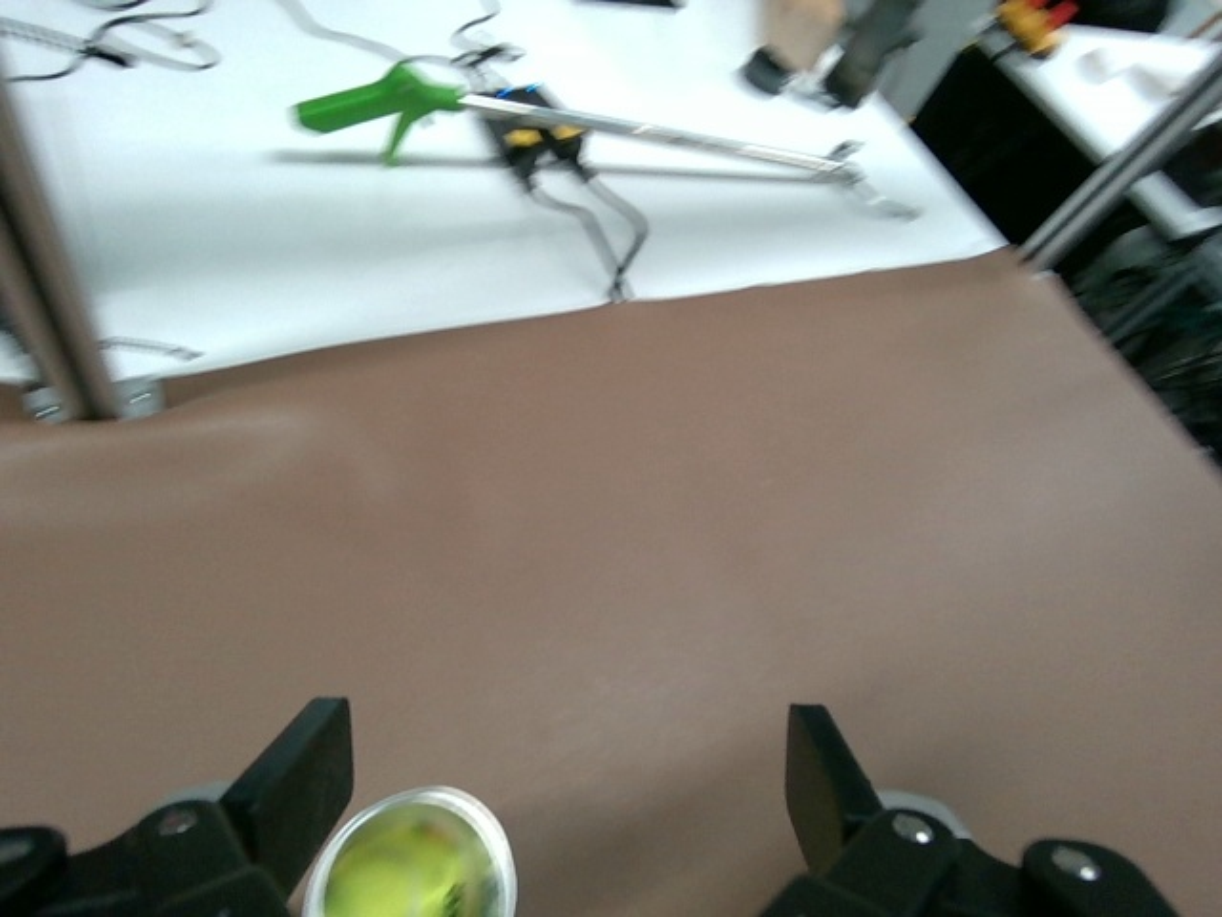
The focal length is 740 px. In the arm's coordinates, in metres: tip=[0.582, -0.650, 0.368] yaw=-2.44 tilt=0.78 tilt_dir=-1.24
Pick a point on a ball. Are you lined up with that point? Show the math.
Ball: pixel (390, 883)
Going straight down, the gripper lands at: (448, 863)
Error right in the picture ~ -0.022 m
Error up in the picture ~ -0.008 m
Picture right, in the arm's axes = (cos(yaw), sin(yaw)) = (cos(-2.44), sin(-2.44)) = (-0.764, -0.645)
Picture up, in the arm's axes = (-sin(yaw), cos(yaw)) = (0.645, -0.764)
Move = error right * picture right + error up * picture up = -0.022 * (-0.764, -0.645) + (-0.008) * (0.645, -0.764) = (0.012, 0.020) m
Target = tip + move = (0.582, -0.650) + (0.012, 0.020) = (0.594, -0.630) m
Distance to move = sqrt(0.012**2 + 0.020**2) = 0.023 m
Lined up (within 0.02 m)? 0.023 >= 0.02, so no
